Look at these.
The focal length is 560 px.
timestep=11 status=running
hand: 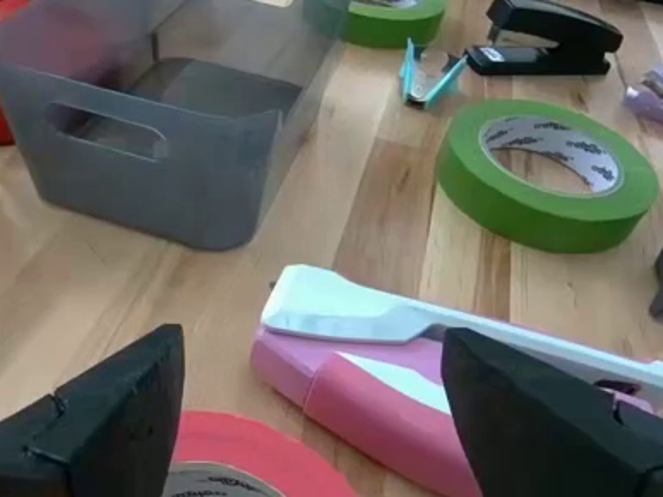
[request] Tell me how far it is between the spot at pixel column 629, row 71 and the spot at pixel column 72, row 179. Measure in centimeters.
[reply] 49.4
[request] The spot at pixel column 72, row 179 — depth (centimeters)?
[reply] 26.3
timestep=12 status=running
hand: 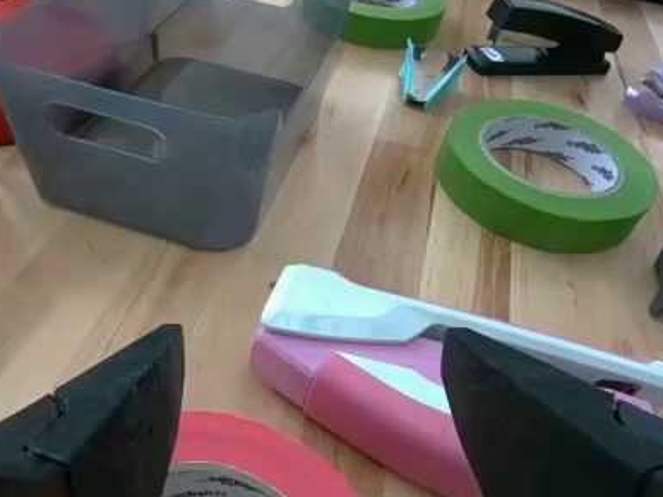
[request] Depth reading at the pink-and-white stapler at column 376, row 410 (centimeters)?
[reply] 19.4
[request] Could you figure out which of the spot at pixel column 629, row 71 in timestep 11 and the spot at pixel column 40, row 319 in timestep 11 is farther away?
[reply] spot at pixel column 629, row 71 in timestep 11
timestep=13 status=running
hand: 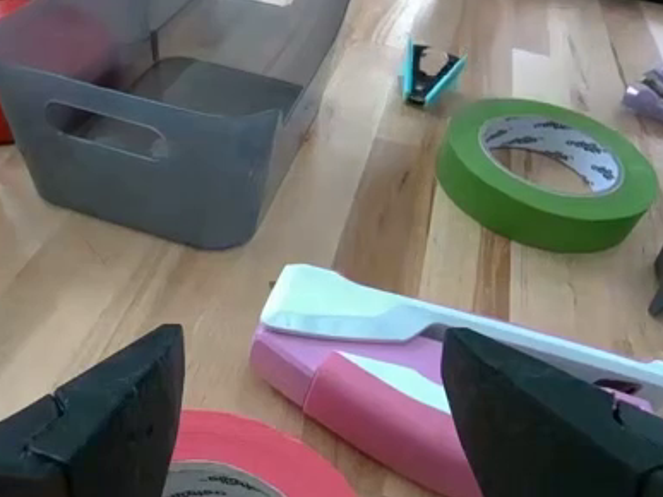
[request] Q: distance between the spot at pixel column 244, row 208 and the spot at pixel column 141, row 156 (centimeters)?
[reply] 5.3
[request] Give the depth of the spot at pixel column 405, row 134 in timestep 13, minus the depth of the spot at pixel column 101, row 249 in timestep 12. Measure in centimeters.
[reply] 11.9
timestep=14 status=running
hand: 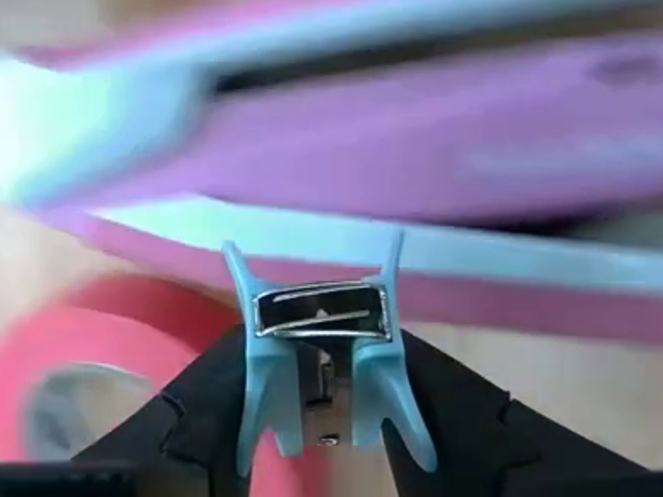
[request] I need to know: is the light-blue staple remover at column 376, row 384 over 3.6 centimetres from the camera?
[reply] Yes
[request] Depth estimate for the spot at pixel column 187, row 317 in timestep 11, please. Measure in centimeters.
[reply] 24.3
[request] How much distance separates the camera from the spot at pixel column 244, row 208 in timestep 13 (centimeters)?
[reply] 26.4
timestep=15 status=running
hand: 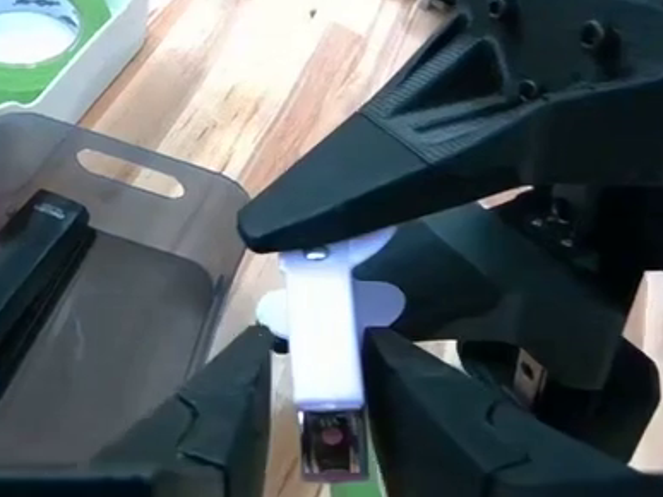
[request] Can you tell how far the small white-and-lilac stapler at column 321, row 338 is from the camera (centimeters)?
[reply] 9.1
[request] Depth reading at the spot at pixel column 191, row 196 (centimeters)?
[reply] 28.6
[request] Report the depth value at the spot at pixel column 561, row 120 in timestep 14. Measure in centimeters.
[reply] 10.2
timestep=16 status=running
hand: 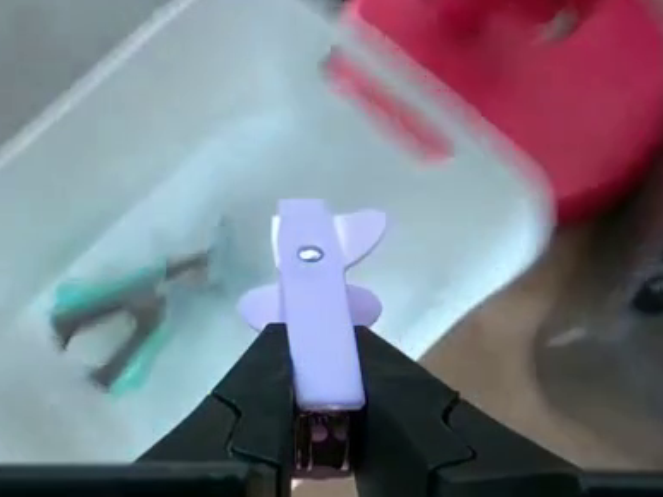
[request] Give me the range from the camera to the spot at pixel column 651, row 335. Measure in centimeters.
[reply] 24.4
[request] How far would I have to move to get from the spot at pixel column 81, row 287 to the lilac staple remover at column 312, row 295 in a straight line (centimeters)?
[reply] 14.9
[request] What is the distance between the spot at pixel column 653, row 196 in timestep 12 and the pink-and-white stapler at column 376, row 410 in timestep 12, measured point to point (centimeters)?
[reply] 23.4
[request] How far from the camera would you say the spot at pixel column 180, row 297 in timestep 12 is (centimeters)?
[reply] 25.1
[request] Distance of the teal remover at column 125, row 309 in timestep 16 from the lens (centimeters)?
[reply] 21.4
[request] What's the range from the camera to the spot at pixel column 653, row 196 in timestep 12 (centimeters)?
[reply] 33.6
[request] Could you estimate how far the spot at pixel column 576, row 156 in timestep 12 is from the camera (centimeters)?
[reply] 38.6
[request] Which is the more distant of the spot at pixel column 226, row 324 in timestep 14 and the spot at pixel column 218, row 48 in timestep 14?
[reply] spot at pixel column 226, row 324 in timestep 14
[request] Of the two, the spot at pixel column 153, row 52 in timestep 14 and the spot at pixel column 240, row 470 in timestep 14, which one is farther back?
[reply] spot at pixel column 153, row 52 in timestep 14
